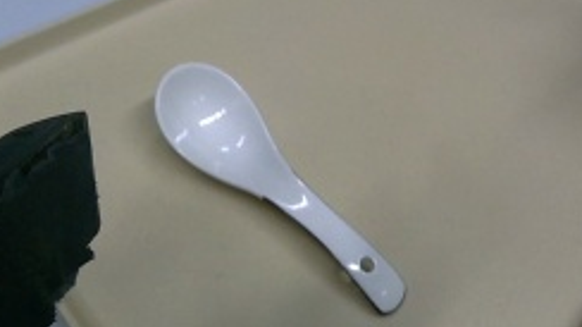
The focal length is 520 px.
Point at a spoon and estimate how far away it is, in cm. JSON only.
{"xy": [211, 122], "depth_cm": 23.2}
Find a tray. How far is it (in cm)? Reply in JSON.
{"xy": [444, 65], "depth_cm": 30.0}
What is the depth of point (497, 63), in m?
0.31
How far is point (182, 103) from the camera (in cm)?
22.9
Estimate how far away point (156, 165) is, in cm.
22.8
